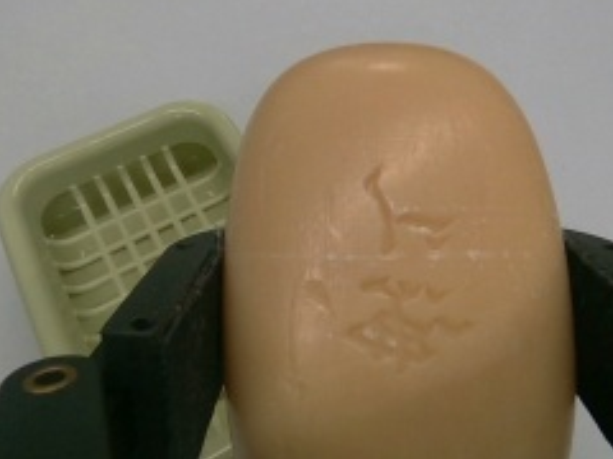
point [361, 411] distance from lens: 7.2 cm
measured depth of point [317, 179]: 8.2 cm
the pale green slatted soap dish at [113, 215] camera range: 20.0 cm
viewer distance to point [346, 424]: 7.2 cm
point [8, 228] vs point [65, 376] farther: Point [8, 228]
